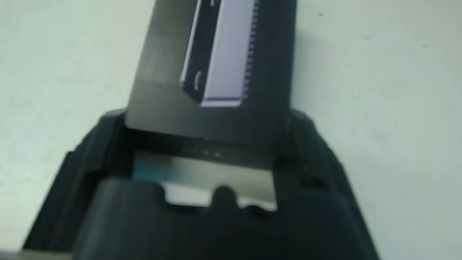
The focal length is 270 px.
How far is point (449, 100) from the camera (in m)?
0.15
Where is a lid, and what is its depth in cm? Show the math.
Location: (227, 31)
Endpoints: (153, 11), (294, 34)
Apparent size = √((294 - 153)² + (34 - 11)²) = 143 px
Physical size ≈ 5.4 cm
Distance = focal length · physical size / apparent size = 270 · 5.4 / 143 = 10.2 cm
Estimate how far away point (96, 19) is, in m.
0.17
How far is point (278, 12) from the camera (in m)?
0.10
